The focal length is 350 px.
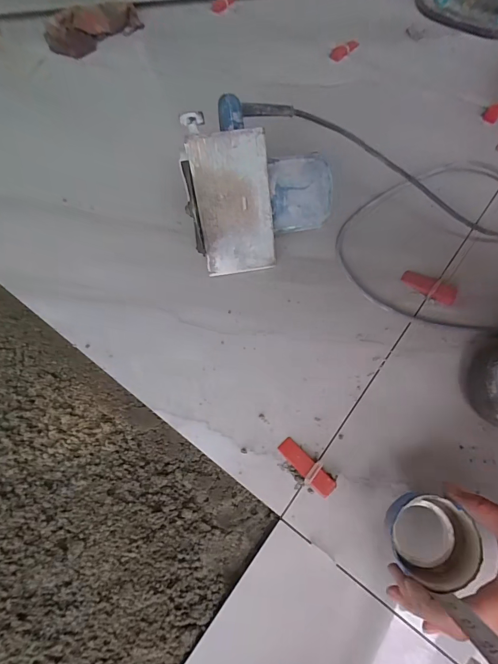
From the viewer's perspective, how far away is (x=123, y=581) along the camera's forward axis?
360 millimetres

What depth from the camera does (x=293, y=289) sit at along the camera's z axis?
49.5 cm

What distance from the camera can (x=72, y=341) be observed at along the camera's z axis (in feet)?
1.59

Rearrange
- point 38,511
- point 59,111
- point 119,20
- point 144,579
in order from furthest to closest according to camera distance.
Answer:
point 59,111, point 119,20, point 38,511, point 144,579

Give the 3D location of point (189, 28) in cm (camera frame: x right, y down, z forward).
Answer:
(-11.9, -62.3, 75.7)

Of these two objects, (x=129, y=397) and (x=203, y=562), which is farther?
(x=129, y=397)

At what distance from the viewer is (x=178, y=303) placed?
1.646 ft

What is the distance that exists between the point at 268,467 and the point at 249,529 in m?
0.07

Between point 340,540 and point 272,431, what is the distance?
13.5 cm

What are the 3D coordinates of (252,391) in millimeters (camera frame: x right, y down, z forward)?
(6, 76, 435)

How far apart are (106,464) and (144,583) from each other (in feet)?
0.44

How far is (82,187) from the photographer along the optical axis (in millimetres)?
1017

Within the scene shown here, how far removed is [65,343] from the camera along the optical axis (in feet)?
1.60

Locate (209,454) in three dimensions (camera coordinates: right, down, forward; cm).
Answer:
(-4.6, 14.6, 41.0)

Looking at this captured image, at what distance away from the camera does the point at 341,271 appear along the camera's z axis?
1.606ft

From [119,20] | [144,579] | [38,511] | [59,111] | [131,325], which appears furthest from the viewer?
[59,111]

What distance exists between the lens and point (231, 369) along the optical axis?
17.72 inches

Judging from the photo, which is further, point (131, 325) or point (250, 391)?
point (131, 325)

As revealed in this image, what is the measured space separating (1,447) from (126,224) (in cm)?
35.7

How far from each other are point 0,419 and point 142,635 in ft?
0.98

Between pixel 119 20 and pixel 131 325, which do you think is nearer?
pixel 131 325

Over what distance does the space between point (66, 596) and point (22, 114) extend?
95.7cm

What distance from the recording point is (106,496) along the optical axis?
15.67 inches
